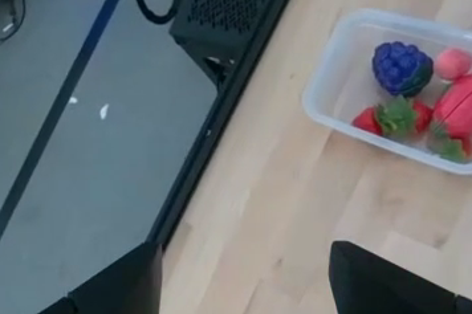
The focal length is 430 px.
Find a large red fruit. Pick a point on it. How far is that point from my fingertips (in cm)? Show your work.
Where the fingertips would meet: at (250, 264), depth ≈ 11.0 cm
Large red fruit: at (470, 105), depth ≈ 36.5 cm
Ahead = object depth − fingertip depth = 36.5 − 11.0 = 25.5 cm
Right of the fingertips ≈ 21.3 cm
Down from the fingertips ≈ -9.2 cm
Straight-line distance = √(ahead² + right² + down²) = √(25.5² + 21.3² + (-9.2)²) = 34.5 cm
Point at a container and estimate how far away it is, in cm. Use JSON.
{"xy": [344, 90], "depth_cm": 45.8}
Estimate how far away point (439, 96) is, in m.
0.40
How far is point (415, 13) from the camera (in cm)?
44.5
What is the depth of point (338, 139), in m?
0.45
